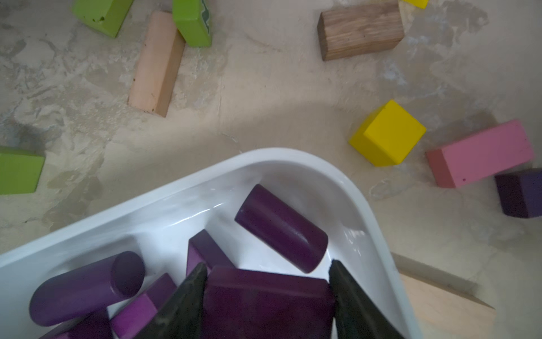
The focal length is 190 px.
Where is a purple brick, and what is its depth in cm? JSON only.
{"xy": [138, 313], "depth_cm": 13.4}
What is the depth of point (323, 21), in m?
0.149
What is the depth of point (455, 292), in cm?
14.1
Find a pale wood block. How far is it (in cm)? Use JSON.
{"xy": [157, 68], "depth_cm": 15.3}
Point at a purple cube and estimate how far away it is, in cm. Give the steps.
Location: (257, 305)
Edges: (203, 302), (334, 302)
Span in the image = 334 − 203 = 131 px
Physical span ≈ 5.7 cm
Depth = focal length × physical span ÷ span in the image = 190 × 5.7 ÷ 131 = 8.3 cm
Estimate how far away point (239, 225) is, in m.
0.156
